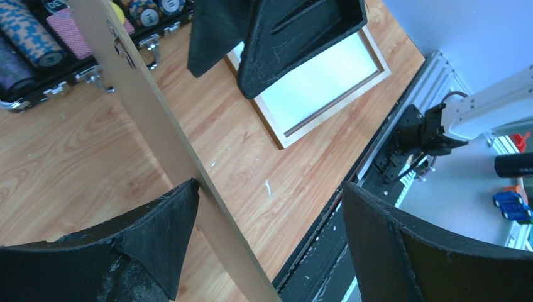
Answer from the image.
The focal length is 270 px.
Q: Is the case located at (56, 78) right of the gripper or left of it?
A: left
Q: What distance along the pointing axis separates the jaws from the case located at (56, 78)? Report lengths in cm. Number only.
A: 20.9
